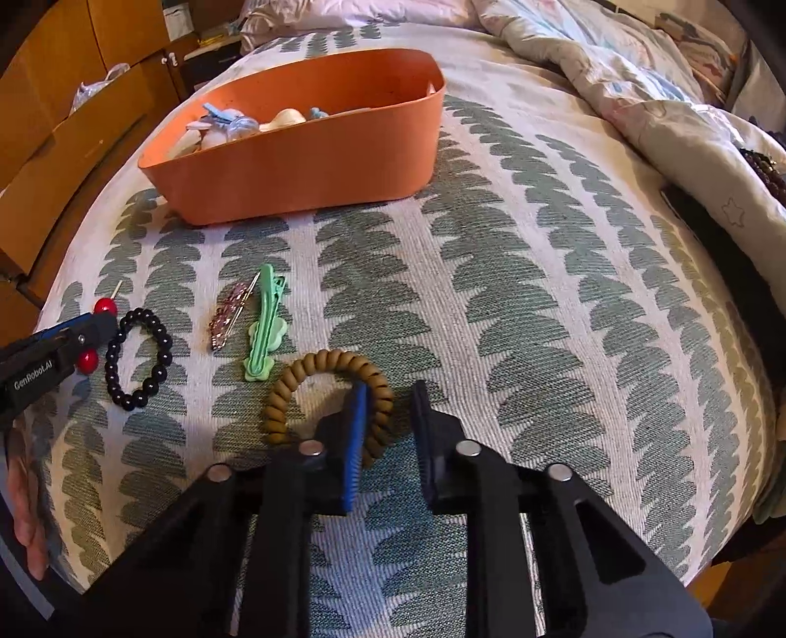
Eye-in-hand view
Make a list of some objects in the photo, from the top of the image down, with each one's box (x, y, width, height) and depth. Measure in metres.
- orange plastic bin: [139, 49, 306, 176]; 0.130 m
- green hair clip: [244, 264, 44, 117]; 0.136 m
- pink beaded hair pin: [209, 272, 50, 79]; 0.139 m
- brown spiral hair tie: [263, 349, 130, 118]; 0.114 m

